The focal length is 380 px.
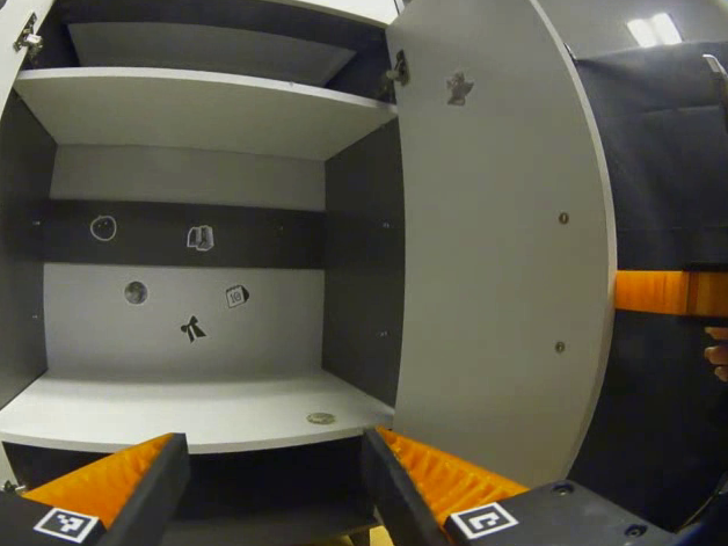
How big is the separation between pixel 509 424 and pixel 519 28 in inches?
15.73

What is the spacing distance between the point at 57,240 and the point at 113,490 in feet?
1.825

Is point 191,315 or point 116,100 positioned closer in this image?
point 116,100

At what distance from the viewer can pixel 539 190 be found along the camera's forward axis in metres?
0.277

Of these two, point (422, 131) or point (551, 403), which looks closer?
point (551, 403)

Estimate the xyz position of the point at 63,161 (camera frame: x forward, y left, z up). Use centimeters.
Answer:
(43.6, 48.4, 21.5)

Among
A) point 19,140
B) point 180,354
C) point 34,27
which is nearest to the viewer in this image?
point 34,27

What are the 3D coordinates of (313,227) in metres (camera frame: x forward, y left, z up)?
(0.662, 0.090, 0.093)

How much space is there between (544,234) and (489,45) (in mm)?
214

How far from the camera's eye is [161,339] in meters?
0.528

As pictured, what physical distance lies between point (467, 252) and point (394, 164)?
0.195 m

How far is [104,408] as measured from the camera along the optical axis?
352mm

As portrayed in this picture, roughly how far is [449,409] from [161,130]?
0.569 m

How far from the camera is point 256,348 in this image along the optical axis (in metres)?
0.613

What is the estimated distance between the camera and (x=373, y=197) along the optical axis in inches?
20.79

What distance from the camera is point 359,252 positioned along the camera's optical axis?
56.3 centimetres

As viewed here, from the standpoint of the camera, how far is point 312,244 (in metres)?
0.661

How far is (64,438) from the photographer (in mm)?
249

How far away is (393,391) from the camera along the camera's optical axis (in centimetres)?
47.4

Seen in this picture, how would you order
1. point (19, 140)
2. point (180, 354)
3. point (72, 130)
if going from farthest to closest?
point (180, 354)
point (72, 130)
point (19, 140)

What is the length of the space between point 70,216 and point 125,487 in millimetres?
563

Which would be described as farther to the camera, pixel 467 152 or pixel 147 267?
pixel 147 267

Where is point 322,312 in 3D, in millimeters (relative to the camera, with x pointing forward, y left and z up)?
(677, 74, -83)
